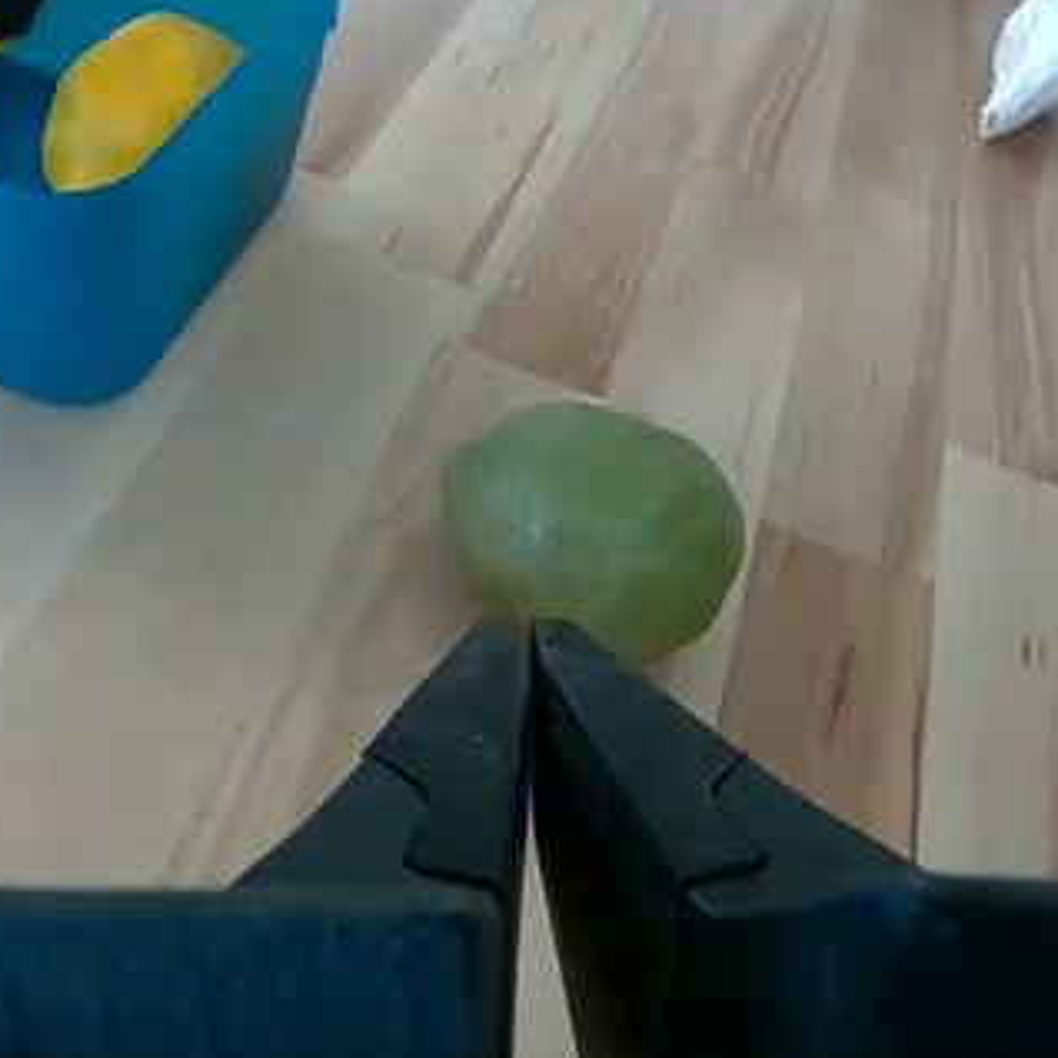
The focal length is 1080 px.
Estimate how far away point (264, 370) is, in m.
0.259
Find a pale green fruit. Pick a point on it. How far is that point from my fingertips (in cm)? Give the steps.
Where the fingertips would meet: pixel (536, 676), depth ≈ 11.0 cm
Pale green fruit: pixel (597, 524), depth ≈ 19.8 cm
Forward = object depth - fingertip depth = 19.8 - 11.0 = 8.8 cm
Right of the fingertips ≈ 1.9 cm
Down from the fingertips ≈ -1.3 cm
Distance = sqrt(forward^2 + right^2 + down^2) = sqrt(8.8^2 + 1.9^2 + (-1.3)^2) = 9.1 cm
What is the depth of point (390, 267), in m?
0.288
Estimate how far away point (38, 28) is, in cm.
30.2
